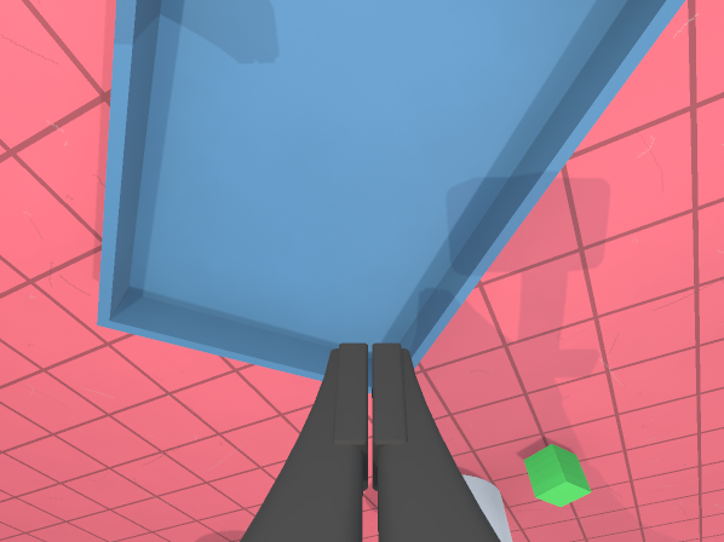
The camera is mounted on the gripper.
Query: Depth reading at the tray located at (344,146) in cm? Round it.
Result: roughly 17 centimeters
Query: Depth reading at the block located at (556,476) in cm? Round it.
Result: roughly 30 centimeters
Query: Depth reading at the spot at pixel (707,78) in cm? Round it.
Result: roughly 16 centimeters
Query: Depth reading at the spot at pixel (397,21) in cm? Round it.
Result: roughly 15 centimeters
